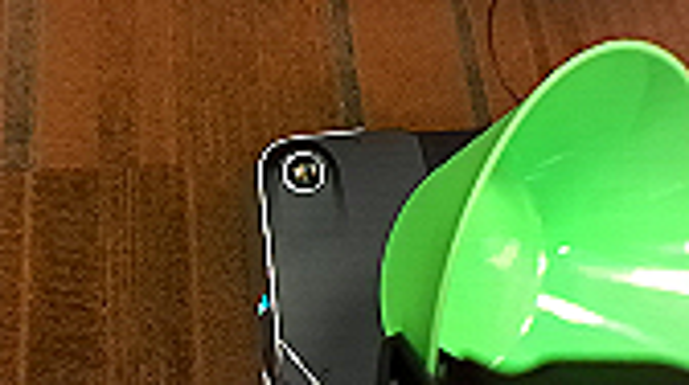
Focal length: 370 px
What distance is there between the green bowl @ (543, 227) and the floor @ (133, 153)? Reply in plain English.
They're about 71.8 cm apart.

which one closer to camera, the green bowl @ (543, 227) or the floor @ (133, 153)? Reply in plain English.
The green bowl is closest.

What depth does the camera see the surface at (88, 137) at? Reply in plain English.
68.6 cm or so.

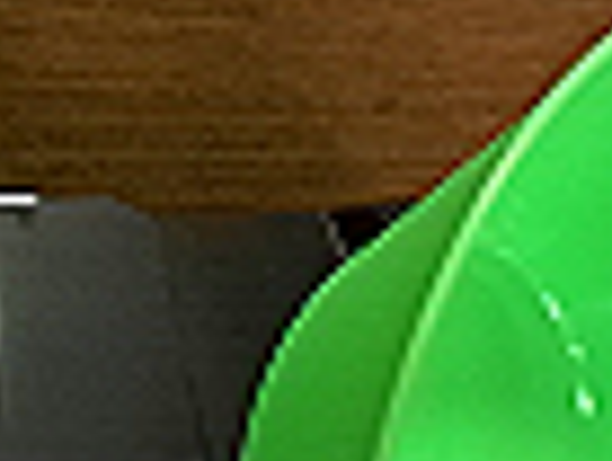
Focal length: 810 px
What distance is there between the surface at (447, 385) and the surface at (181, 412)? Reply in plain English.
They're about 34.2 cm apart.

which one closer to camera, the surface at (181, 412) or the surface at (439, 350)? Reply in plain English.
The surface at (439, 350) is closest.

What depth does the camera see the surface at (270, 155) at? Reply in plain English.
87.3 cm or so.

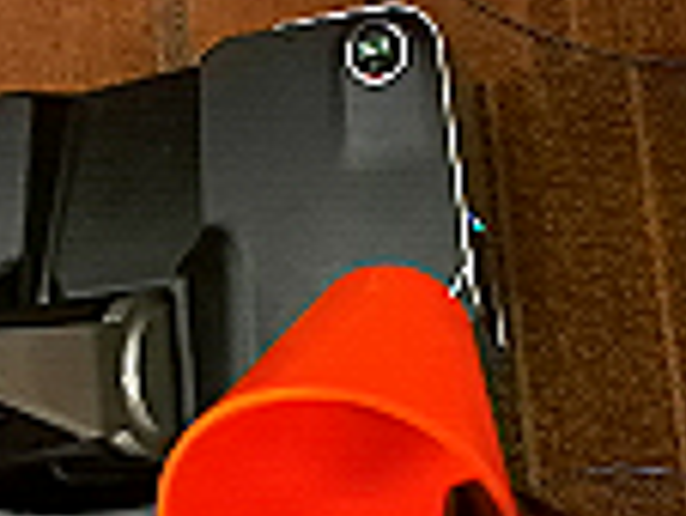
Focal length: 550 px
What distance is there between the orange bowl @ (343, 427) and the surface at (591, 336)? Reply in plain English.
They're about 57.4 cm apart.

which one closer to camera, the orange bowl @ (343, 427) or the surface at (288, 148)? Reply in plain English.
The orange bowl @ (343, 427) is closest.

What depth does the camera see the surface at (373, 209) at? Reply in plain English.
44.4 cm or so.

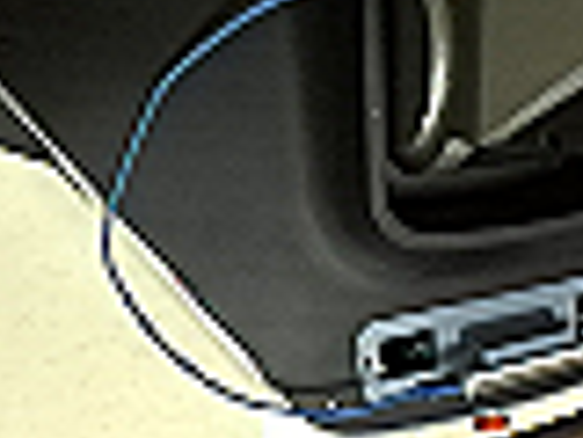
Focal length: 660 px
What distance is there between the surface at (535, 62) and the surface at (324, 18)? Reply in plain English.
They're about 13.9 cm apart.

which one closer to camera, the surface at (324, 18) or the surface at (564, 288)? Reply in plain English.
The surface at (324, 18) is closest.

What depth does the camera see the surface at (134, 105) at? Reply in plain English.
37.3 cm or so.

